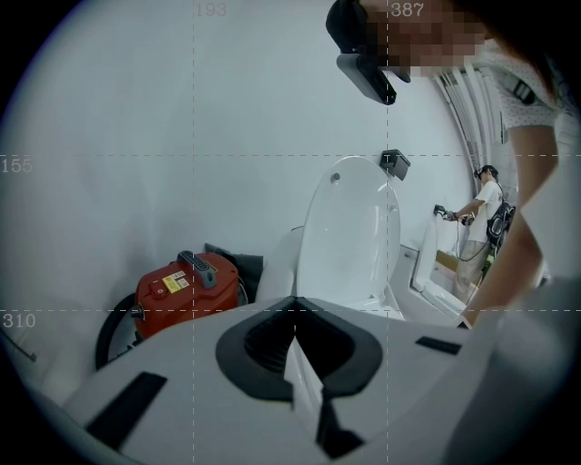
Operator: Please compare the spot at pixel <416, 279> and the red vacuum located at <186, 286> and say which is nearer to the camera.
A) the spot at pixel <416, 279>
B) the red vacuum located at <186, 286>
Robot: B
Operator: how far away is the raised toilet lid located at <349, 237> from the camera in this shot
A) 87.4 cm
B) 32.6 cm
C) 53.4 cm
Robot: B
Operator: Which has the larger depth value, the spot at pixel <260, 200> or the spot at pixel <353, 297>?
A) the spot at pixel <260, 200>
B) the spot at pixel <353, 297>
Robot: A
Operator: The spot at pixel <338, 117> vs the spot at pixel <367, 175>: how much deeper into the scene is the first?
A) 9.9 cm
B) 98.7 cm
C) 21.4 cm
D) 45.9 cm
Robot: C
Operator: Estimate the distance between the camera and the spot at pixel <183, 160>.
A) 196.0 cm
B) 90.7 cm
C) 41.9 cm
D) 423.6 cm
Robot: C
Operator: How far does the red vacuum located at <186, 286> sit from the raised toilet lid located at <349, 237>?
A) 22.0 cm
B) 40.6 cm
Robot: B
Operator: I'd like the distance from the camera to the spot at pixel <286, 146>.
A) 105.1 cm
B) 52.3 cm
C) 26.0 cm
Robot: B
